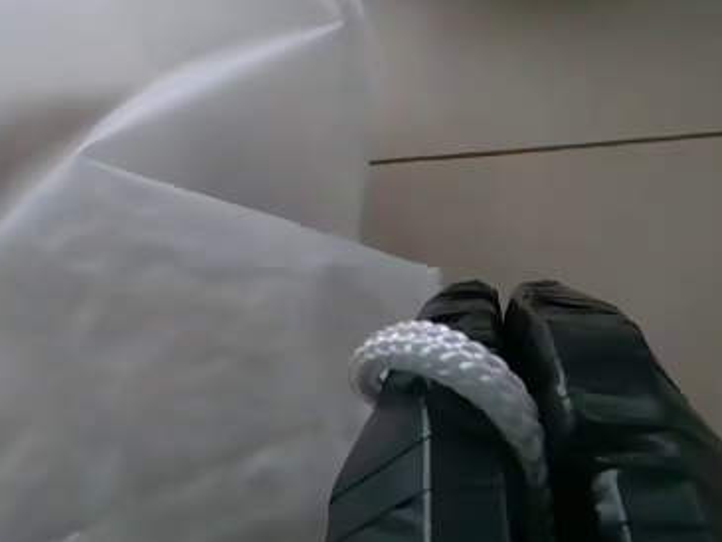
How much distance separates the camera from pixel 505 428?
64mm

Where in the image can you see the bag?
(91, 355)

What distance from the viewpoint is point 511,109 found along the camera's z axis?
238 mm

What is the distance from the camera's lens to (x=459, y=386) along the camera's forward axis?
6.5 centimetres

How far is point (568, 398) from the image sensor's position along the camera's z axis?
0.204ft

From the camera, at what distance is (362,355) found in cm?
7.4

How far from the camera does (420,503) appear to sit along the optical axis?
5.7cm

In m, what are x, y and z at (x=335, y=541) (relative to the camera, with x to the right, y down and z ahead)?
(-0.002, 0.020, 0.060)

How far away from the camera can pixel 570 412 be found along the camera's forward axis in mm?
61

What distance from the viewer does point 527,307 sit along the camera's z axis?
7.9cm
